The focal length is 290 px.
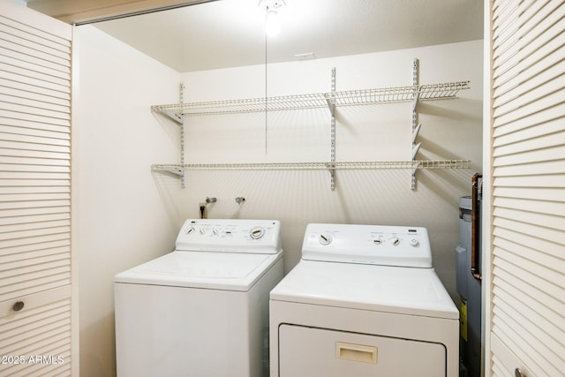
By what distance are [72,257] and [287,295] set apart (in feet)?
3.06

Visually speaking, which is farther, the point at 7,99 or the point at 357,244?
the point at 357,244

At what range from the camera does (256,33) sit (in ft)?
5.77

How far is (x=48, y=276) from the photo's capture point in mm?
1134

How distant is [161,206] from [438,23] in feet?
7.22

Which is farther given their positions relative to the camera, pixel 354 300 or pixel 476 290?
pixel 476 290

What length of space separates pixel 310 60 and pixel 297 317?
177 cm

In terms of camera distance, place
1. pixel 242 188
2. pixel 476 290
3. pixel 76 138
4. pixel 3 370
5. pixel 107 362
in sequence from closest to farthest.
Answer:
1. pixel 3 370
2. pixel 76 138
3. pixel 476 290
4. pixel 107 362
5. pixel 242 188

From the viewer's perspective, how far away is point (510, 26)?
79 centimetres

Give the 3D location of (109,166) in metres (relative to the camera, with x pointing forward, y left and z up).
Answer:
(1.74, 1.06, 0.13)

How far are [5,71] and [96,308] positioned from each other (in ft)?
4.22

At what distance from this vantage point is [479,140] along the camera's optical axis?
187cm

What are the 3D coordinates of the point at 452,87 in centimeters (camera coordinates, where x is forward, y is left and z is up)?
(180, -107, 63)

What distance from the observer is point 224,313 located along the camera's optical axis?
1336 millimetres

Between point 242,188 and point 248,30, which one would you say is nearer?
point 248,30

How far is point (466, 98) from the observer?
187cm

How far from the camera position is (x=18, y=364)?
40.5 inches

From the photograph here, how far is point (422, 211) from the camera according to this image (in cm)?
195

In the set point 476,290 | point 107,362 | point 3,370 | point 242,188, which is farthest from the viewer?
point 242,188

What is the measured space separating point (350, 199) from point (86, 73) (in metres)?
1.81

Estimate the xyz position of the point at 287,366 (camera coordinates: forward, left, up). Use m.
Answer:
(1.24, -0.02, -0.77)

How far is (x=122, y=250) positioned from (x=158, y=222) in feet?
1.26

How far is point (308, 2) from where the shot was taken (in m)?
1.45
